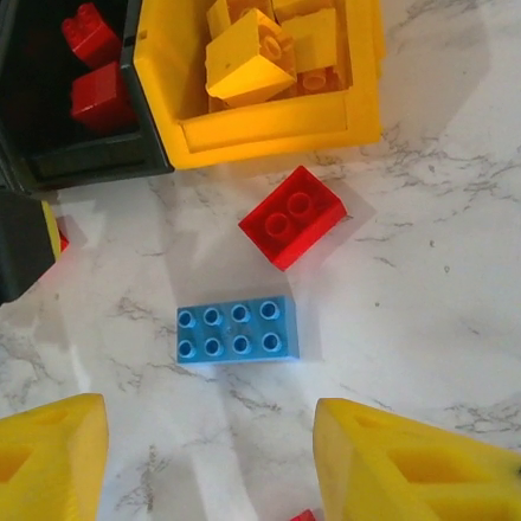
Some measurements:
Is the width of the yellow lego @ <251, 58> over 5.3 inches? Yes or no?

No.

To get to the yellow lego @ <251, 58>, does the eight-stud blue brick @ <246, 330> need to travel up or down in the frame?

Up.

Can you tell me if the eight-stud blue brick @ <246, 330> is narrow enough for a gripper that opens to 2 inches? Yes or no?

Yes.

